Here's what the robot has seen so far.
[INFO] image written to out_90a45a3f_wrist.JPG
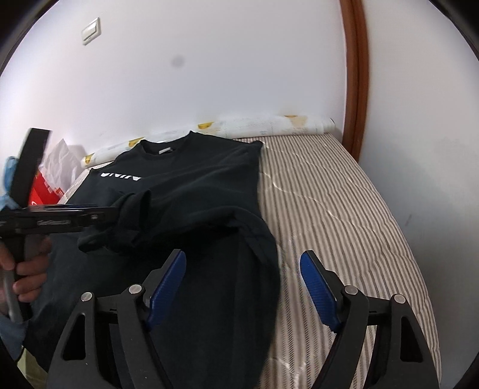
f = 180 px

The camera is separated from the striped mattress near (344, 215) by 25.7 centimetres.
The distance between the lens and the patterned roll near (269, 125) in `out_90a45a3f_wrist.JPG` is 48.5 centimetres.
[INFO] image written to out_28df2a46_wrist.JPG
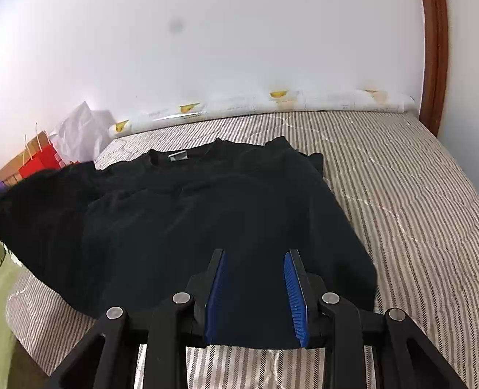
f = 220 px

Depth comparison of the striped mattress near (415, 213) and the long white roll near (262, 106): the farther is the long white roll.
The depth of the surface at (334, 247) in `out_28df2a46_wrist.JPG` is 21.6 centimetres.
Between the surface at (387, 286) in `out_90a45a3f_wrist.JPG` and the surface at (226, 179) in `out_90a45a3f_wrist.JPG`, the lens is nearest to the surface at (387, 286) in `out_90a45a3f_wrist.JPG`.
